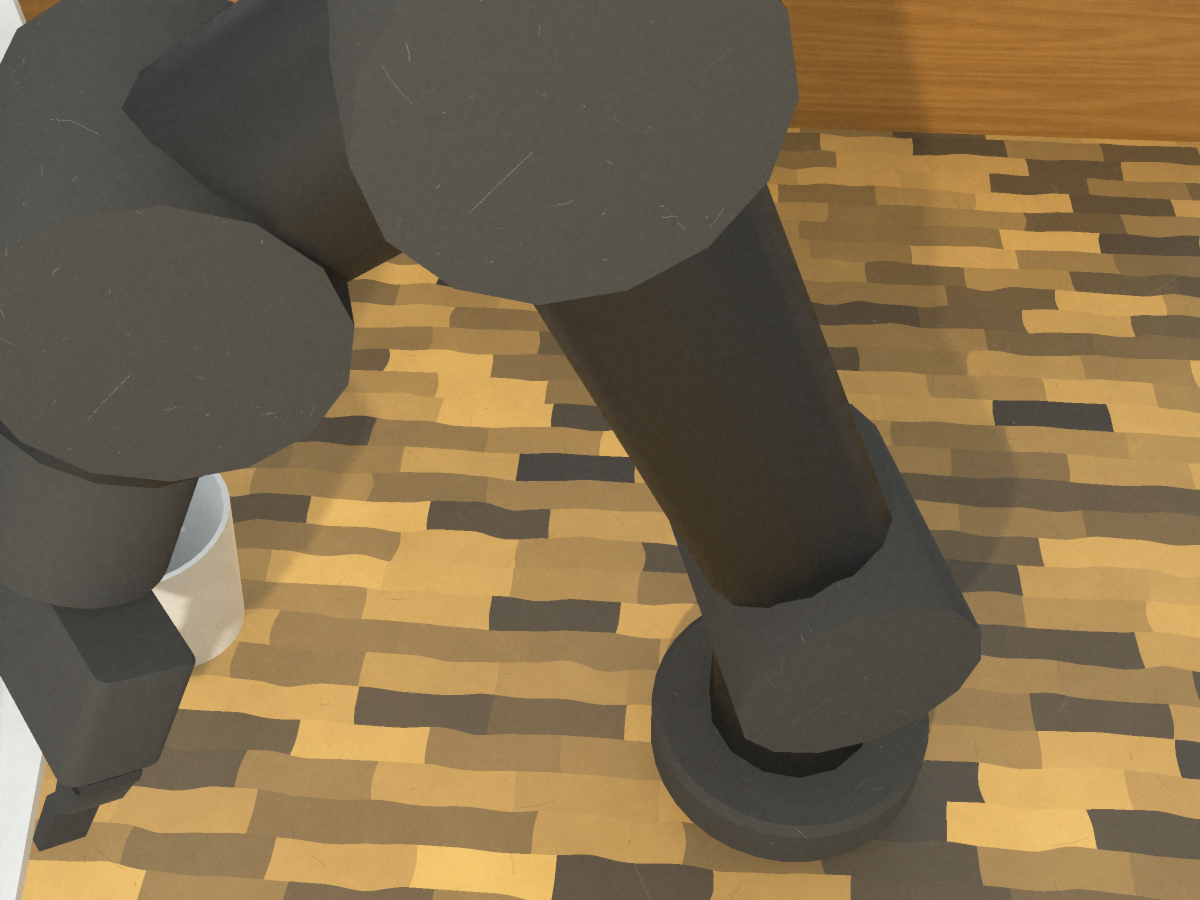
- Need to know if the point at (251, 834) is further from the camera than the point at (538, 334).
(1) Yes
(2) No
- 2
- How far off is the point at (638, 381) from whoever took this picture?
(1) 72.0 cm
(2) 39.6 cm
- 2
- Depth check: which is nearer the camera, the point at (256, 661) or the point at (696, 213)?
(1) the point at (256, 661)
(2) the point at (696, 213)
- 2
